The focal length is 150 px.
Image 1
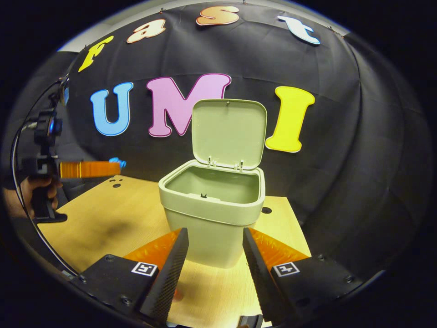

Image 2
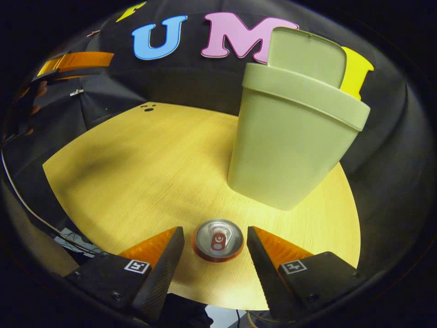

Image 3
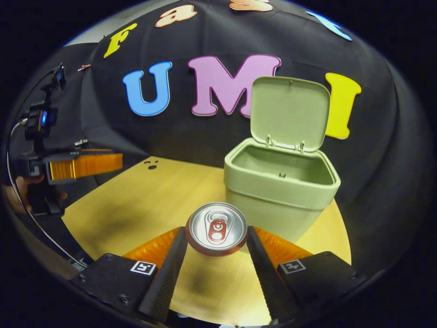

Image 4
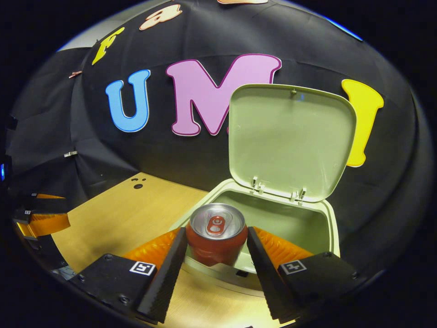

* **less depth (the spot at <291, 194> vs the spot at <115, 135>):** spot at <291, 194>
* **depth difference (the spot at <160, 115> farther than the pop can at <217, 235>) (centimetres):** 37
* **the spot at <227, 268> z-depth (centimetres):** 11
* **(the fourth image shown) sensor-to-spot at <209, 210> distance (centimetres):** 13
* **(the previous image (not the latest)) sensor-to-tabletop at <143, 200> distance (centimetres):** 52
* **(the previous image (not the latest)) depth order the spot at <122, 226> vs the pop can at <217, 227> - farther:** spot at <122, 226>
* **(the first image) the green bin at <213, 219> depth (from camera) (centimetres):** 23
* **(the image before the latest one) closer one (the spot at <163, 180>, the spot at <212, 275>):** spot at <212, 275>
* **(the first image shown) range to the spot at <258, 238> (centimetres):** 12
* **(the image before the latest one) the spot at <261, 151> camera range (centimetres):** 38
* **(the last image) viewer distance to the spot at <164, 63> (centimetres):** 35
